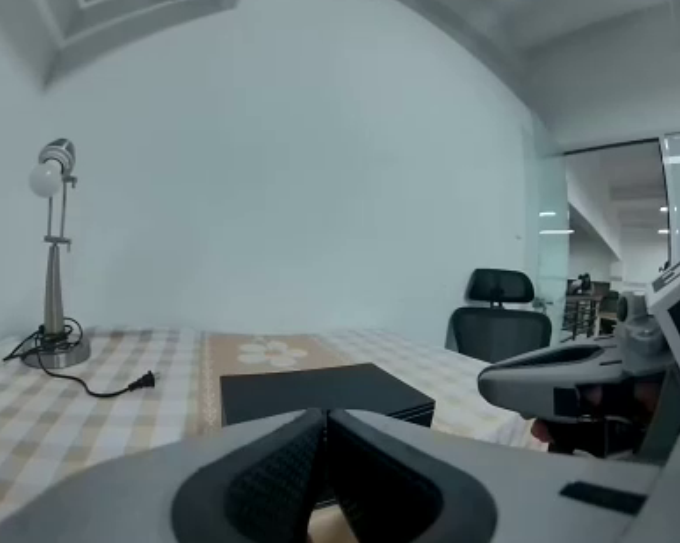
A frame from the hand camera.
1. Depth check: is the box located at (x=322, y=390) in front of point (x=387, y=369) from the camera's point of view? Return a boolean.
True
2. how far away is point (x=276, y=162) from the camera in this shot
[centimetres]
Depth: 78.1 cm.
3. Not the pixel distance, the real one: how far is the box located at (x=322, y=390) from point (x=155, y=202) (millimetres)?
approx 676 mm
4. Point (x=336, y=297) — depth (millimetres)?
About 903 mm.
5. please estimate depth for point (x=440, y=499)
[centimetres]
Depth: 4.7 cm.
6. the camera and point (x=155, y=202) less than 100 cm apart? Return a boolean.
True
